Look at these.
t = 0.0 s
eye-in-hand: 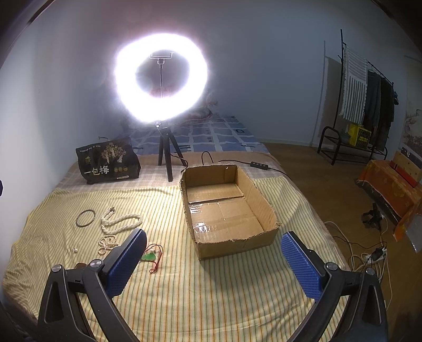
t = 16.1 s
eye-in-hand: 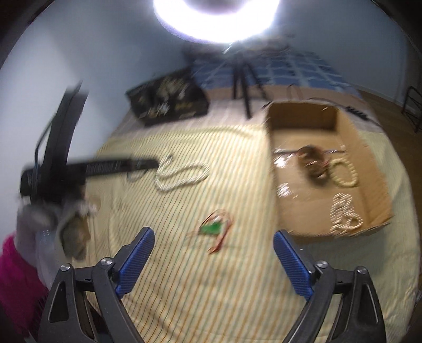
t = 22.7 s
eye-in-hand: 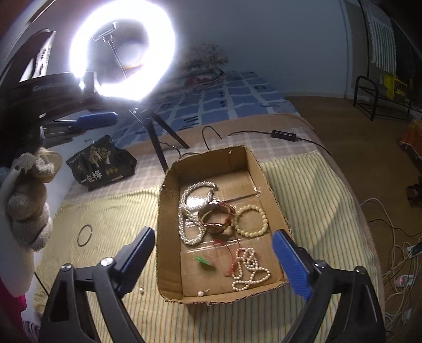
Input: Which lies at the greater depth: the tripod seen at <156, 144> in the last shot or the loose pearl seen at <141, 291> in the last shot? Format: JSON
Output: {"value": "tripod"}
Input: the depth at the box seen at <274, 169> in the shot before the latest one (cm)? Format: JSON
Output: {"value_cm": 26.0}
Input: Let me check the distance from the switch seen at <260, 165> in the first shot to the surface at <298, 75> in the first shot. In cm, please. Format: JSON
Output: {"value_cm": 165.7}
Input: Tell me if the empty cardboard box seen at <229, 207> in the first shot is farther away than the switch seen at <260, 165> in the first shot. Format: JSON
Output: {"value": false}
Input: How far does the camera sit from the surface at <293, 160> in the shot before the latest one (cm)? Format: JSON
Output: {"value_cm": 26.0}
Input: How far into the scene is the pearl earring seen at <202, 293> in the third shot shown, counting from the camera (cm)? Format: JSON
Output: {"value_cm": 19.6}
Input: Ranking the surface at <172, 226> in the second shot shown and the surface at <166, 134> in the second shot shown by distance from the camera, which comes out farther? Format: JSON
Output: {"value": "surface at <166, 134> in the second shot shown"}
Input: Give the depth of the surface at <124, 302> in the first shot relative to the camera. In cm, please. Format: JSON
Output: {"value_cm": 19.5}
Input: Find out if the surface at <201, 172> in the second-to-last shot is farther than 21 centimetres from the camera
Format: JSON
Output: {"value": true}
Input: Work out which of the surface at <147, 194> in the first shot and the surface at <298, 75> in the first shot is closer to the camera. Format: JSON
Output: {"value": "surface at <147, 194> in the first shot"}
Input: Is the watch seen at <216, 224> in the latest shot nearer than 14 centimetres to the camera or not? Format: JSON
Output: {"value": false}
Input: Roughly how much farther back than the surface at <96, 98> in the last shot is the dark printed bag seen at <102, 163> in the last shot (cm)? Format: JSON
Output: {"value_cm": 31.6}
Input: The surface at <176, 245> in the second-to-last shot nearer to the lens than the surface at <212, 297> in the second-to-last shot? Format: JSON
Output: {"value": false}
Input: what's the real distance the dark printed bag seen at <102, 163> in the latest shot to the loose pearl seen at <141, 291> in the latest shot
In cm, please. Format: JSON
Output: {"value_cm": 38.0}
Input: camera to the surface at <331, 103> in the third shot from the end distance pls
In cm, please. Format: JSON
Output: {"value_cm": 155.1}
